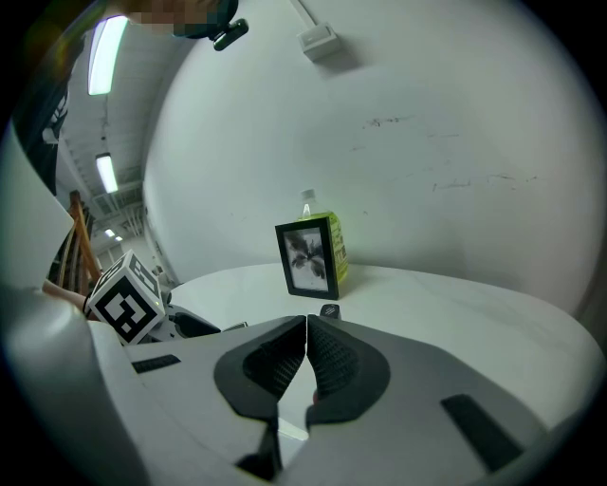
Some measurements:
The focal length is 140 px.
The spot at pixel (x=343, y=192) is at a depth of 32.2 centimeters.
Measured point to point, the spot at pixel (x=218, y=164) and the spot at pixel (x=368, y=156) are 56.1 centimeters apart.
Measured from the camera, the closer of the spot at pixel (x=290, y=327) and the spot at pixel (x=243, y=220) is the spot at pixel (x=290, y=327).
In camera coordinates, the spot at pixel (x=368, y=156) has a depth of 26.7 centimeters.
